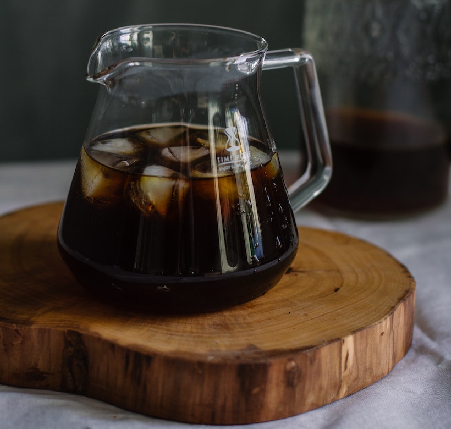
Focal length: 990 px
Of the glass carafe handle and the glass pitcher seen at column 187, row 169, the one nearer the lens is the glass pitcher.
The glass pitcher seen at column 187, row 169 is roughly ten centimetres across.
